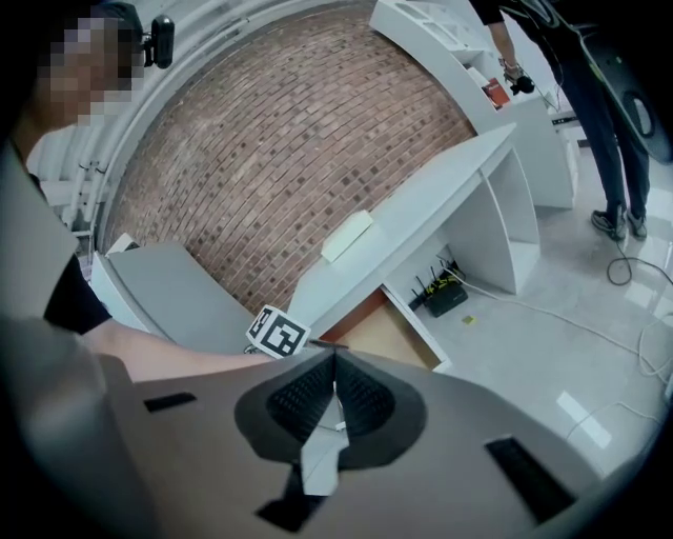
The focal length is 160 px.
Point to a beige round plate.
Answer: Not visible.
is the camera less than 1 m away from the point at (383, 214)
Reply YES or NO.
Answer: YES.
What's the 3D distance the router at (447, 297) to the point at (340, 154)?
Answer: Approximately 1.081 m.
Give me the range from the camera to the point at (297, 142).
Answer: Approximately 0.735 m.
